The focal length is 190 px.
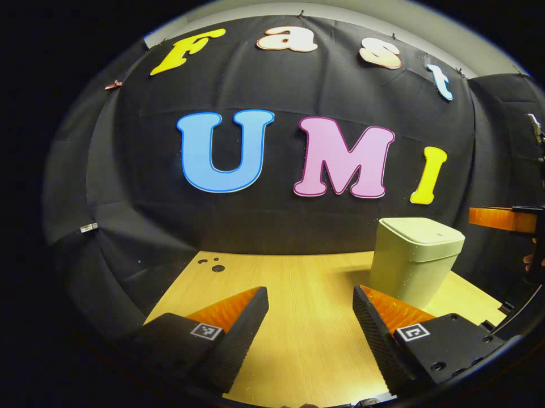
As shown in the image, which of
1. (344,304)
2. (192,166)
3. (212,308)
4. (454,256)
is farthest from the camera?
(192,166)

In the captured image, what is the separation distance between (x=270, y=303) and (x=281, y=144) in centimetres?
56.4

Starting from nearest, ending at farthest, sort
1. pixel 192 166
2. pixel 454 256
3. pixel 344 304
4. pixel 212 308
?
1. pixel 212 308
2. pixel 454 256
3. pixel 344 304
4. pixel 192 166

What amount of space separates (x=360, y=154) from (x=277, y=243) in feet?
1.635

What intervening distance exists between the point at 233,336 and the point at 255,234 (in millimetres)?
635

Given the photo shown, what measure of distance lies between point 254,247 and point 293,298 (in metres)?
0.308

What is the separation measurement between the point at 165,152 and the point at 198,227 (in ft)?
1.170

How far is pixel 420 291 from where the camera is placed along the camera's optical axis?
295 millimetres

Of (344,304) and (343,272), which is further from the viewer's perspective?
(343,272)

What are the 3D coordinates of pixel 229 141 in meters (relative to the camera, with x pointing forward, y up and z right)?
(0.543, 0.223, -0.146)

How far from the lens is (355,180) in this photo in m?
0.604

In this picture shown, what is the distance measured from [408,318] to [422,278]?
362mm

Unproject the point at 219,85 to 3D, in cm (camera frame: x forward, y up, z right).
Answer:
(46.4, 43.6, -19.9)

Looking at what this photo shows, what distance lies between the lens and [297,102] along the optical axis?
1.647ft

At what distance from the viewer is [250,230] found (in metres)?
0.697

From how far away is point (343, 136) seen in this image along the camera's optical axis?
54.6cm

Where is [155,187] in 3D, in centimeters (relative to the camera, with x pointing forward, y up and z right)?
(60.1, 7.5, -46.1)

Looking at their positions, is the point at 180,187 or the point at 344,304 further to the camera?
the point at 180,187

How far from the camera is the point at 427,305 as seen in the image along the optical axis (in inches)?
12.39

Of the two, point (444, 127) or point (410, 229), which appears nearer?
point (410, 229)

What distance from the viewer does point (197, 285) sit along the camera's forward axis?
544 mm

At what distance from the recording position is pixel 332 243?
0.703 meters

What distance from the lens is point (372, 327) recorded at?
0.248ft
